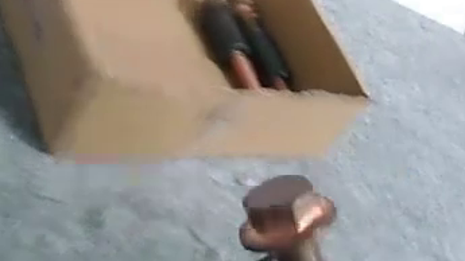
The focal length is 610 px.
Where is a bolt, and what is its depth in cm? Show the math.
Position in the image: (287, 211)
Endpoints: (241, 241), (317, 243)
Apparent size = sqrt((317 - 241)^2 + (243 - 241)^2) = 76 px
True size ≈ 1.5 cm
Distance = focal length * true size / apparent size = 610 * 1.5 / 76 = 12.0 cm
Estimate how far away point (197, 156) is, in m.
0.29
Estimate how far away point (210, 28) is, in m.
0.33
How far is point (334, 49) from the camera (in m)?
0.33
